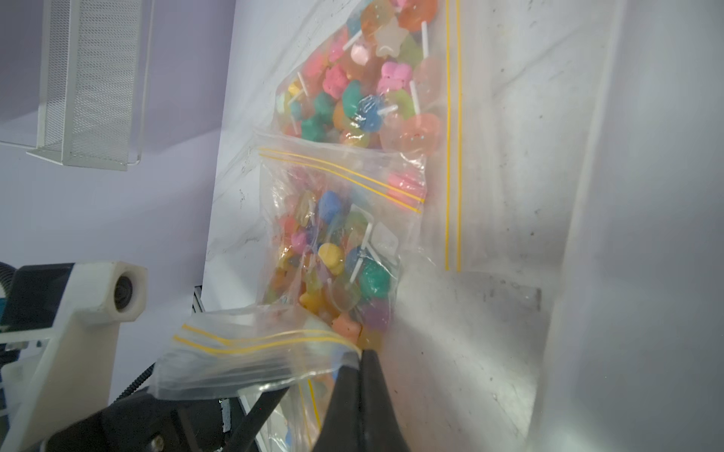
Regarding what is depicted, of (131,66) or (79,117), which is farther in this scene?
(131,66)

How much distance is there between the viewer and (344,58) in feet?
0.608

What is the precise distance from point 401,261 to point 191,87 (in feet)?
1.808

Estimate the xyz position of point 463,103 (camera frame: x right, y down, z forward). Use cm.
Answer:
(5.6, -5.8, 13.3)

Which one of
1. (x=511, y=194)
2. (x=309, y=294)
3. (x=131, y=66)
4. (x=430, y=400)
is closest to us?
(x=511, y=194)

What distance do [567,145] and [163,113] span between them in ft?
1.978

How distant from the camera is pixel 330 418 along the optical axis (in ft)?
0.210

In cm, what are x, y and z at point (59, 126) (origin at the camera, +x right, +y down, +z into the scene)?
(-35.9, -10.6, 30.4)

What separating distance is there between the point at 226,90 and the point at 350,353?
0.543m

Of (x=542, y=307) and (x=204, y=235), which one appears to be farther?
(x=204, y=235)

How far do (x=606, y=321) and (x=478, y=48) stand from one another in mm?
125

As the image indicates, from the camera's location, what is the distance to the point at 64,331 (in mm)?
119

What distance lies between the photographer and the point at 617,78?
0.293 ft

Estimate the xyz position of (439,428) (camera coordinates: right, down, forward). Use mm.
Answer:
(44, 103, 134)

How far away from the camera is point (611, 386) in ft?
0.288

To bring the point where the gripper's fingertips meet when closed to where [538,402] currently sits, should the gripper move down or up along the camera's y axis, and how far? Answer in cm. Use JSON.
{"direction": "down", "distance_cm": 1.8}

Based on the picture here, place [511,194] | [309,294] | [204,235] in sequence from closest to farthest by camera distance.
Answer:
[511,194] < [309,294] < [204,235]

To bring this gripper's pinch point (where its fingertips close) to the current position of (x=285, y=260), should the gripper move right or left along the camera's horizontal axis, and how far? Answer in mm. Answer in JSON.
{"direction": "left", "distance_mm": 67}

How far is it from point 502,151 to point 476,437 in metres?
0.127

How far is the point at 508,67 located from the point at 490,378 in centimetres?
13.6

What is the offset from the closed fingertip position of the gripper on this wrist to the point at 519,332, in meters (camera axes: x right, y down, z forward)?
(0.070, -0.005, 0.014)

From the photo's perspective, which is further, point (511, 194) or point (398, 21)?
point (398, 21)

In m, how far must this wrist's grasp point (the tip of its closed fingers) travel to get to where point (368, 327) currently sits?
0.077

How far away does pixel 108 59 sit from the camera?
32.7cm

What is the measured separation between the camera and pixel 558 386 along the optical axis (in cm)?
9.9

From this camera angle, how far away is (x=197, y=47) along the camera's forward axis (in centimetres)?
48.3

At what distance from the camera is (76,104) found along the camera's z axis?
1.009 ft
